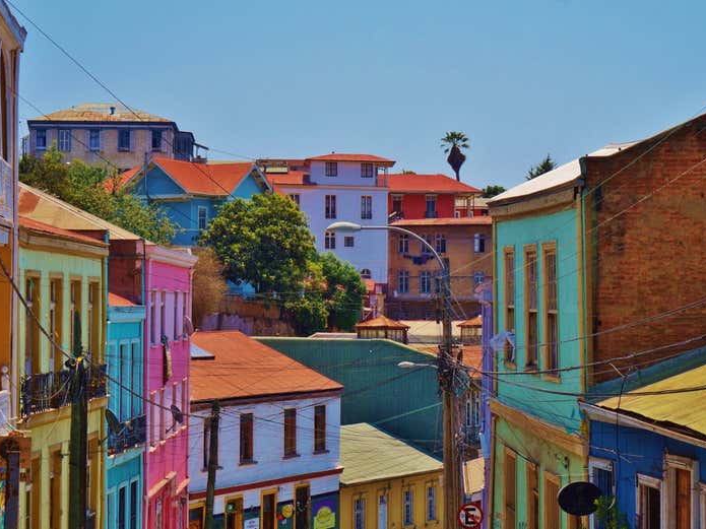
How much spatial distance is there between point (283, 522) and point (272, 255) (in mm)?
23681

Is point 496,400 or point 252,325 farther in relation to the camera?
point 252,325

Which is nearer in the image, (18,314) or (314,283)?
(18,314)

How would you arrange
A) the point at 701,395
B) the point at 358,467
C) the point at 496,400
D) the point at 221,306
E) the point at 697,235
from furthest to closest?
the point at 221,306
the point at 358,467
the point at 496,400
the point at 697,235
the point at 701,395

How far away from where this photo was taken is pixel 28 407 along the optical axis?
71.0 ft

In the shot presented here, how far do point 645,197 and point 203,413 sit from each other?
23762mm

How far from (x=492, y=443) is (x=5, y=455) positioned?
39.7 feet

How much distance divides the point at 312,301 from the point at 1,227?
48.0 m

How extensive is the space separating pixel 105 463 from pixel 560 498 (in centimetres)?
1346

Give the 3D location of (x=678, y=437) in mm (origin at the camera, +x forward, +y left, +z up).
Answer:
(14268, -3563, -1893)

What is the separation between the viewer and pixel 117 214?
58677 millimetres

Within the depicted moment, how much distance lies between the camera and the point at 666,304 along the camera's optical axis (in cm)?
1859

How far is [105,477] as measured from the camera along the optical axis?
90.9 feet

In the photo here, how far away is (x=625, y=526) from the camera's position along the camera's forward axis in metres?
17.0

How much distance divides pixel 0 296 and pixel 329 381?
28.0 metres

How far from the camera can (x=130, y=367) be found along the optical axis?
100ft

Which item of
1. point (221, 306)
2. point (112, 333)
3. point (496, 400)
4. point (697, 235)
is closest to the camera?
point (697, 235)

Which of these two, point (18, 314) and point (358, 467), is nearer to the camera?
point (18, 314)

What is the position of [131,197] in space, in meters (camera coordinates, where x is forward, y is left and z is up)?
(61.55, 10.43, 3.16)

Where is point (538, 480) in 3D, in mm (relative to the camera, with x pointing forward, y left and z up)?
(21235, -3029, -3526)

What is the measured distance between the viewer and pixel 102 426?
27244 millimetres

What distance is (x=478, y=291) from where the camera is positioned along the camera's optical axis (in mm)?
28036

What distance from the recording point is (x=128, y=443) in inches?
1186
